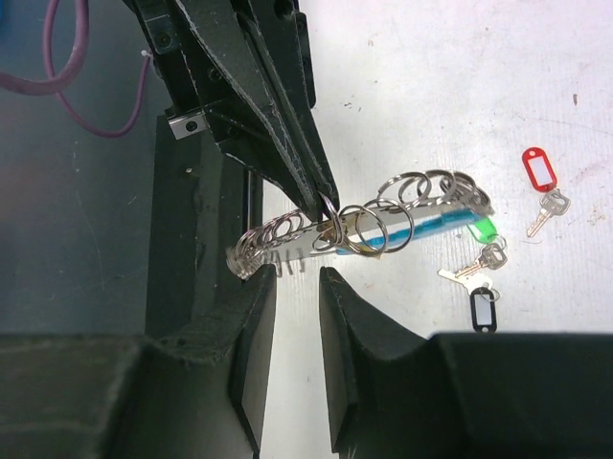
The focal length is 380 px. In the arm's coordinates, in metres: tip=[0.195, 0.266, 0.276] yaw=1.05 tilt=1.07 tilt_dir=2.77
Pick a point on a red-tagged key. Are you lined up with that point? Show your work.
Red-tagged key: pixel (541, 174)
Where the gripper would land, going straight down: (367, 289)
Offset right in the picture ≈ 0.180 m
Offset up in the picture ≈ 0.116 m
Picture right, in the arm's axes = (cos(yaw), sin(yaw)) = (cos(1.05), sin(1.05)) = (0.498, 0.867)
Picture up, in the arm's axes = (-sin(yaw), cos(yaw)) = (-0.867, 0.498)
Move = offset right × picture right + offset up × picture up = 0.180 × (0.498, 0.867) + 0.116 × (-0.867, 0.498) = (-0.011, 0.214) m
New position = tip + move = (0.195, 0.266) + (-0.011, 0.214) = (0.184, 0.480) m
Length of the move = √((-0.011)² + 0.214²) = 0.214 m
Lined up (within 0.02 m)? 0.214 ≥ 0.02, so no
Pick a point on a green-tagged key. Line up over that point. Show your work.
Green-tagged key: pixel (484, 231)
Where the gripper would land, going straight down: (367, 289)
Offset right in the picture ≈ 0.122 m
Offset up in the picture ≈ 0.058 m
Picture right, in the arm's axes = (cos(yaw), sin(yaw)) = (cos(1.05), sin(1.05)) = (0.498, 0.867)
Picture up, in the arm's axes = (-sin(yaw), cos(yaw)) = (-0.867, 0.498)
Move = offset right × picture right + offset up × picture up = 0.122 × (0.498, 0.867) + 0.058 × (-0.867, 0.498) = (0.010, 0.135) m
New position = tip + move = (0.195, 0.266) + (0.010, 0.135) = (0.205, 0.401) m
Length of the move = √(0.010² + 0.135²) = 0.135 m
Lined up already (within 0.02 m)? 0.135 ≥ 0.02, so no
